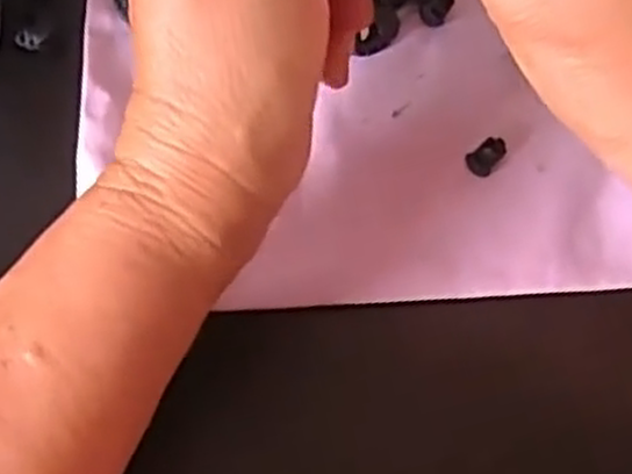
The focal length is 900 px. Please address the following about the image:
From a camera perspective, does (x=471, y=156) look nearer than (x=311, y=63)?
No

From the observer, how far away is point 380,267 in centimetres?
31.4

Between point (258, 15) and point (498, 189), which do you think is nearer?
point (258, 15)

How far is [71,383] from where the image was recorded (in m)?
0.230

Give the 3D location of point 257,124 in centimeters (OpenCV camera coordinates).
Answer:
(-1.5, -2.9, 23.5)

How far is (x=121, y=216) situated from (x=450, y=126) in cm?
14.5

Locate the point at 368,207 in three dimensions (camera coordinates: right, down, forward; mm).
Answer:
(19, -11, 324)

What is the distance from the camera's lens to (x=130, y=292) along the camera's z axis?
234 millimetres

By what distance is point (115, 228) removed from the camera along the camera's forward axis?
0.235 m

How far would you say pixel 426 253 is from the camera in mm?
316

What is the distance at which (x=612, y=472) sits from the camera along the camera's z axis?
0.548 meters

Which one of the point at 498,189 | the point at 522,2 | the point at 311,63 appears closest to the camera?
the point at 522,2

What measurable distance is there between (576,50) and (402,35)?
0.128 m

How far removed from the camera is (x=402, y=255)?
0.316 m

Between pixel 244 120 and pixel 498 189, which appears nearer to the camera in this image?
pixel 244 120

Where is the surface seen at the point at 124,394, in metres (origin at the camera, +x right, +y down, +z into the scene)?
(-0.052, 0.043, 0.244)

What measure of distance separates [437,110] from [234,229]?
0.121 m

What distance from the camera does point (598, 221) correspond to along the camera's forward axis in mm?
314

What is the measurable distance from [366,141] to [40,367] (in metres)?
0.153

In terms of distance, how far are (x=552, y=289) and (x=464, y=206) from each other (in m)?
0.044

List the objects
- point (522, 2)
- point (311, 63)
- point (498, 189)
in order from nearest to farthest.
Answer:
1. point (522, 2)
2. point (311, 63)
3. point (498, 189)

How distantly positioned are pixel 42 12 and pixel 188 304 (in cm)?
15.5

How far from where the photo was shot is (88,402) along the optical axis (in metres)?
0.233
